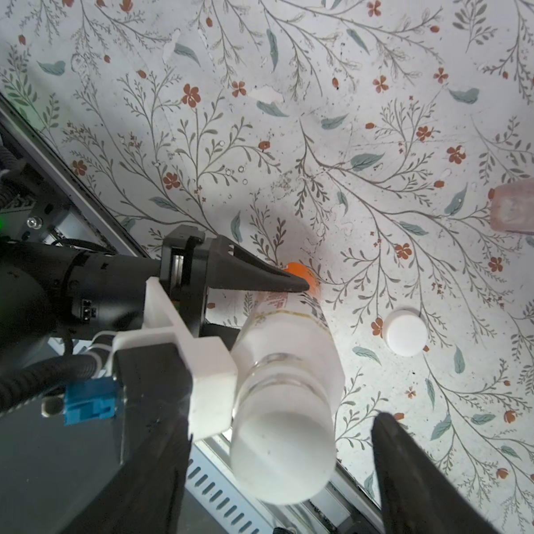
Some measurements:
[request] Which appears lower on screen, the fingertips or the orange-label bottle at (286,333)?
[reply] The fingertips.
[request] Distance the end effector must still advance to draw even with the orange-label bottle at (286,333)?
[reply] 2.0 in.
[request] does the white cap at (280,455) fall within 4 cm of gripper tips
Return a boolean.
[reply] True
